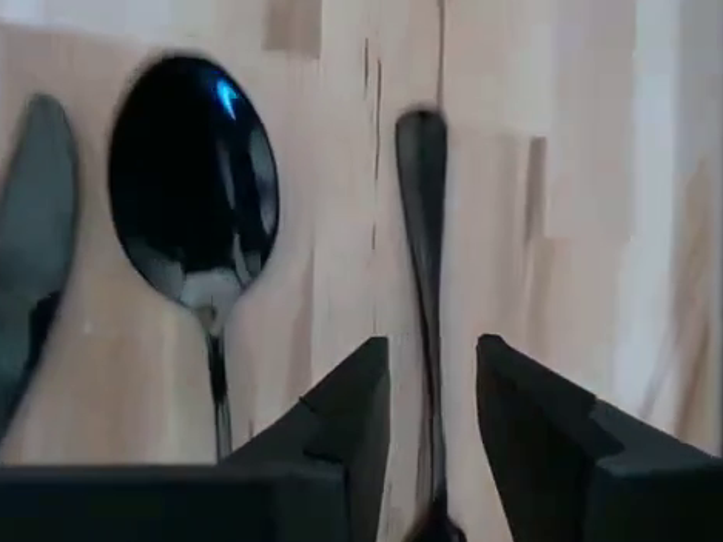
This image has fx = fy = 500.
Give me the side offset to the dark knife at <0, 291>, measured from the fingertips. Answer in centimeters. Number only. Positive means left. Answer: 10.7
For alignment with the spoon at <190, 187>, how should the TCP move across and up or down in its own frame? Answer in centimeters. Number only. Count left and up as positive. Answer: [6.1, 3.2]
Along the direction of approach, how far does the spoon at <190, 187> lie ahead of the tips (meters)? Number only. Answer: 0.036
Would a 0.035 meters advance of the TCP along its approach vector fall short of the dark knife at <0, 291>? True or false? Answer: False.
